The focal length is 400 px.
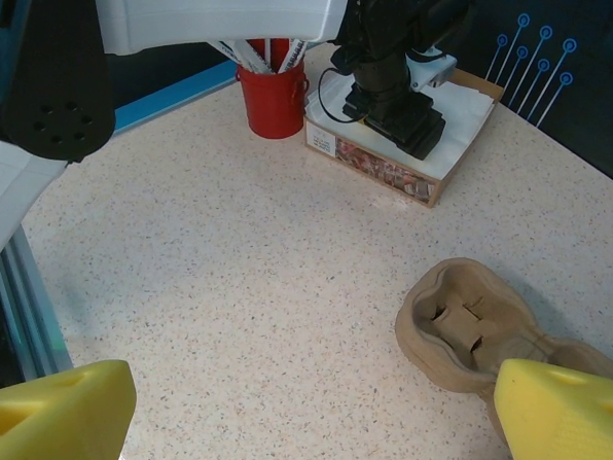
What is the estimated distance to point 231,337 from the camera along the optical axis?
45.2 cm

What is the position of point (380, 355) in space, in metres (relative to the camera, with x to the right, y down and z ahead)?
(0.080, 0.136, 0.436)

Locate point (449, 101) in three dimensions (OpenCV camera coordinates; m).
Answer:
(0.214, -0.192, 0.597)

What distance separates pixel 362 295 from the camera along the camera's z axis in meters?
0.474

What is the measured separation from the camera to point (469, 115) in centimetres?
58.0

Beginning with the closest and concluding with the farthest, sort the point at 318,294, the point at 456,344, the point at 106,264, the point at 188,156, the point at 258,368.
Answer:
the point at 456,344
the point at 258,368
the point at 318,294
the point at 106,264
the point at 188,156

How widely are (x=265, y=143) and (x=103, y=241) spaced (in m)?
0.265

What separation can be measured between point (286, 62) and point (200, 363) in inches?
16.12

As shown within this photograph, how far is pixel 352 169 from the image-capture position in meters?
0.573

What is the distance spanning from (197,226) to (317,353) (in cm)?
22.9

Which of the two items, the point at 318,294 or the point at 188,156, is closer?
the point at 318,294

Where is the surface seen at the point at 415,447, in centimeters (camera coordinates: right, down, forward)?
(10.5, 21.0, 38.7)

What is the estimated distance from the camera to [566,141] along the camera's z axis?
1.913 ft

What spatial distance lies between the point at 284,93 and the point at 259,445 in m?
0.425

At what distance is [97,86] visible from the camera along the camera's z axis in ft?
0.826

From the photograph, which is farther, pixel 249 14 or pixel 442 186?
pixel 442 186

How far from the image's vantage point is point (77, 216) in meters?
0.550

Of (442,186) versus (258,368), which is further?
(442,186)

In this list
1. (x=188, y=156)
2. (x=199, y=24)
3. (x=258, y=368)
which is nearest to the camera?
(x=199, y=24)

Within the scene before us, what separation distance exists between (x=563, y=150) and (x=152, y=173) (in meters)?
0.601

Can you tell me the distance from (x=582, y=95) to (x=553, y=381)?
59.8cm

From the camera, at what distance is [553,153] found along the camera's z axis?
580 mm

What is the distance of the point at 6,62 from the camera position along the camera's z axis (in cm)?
22.9
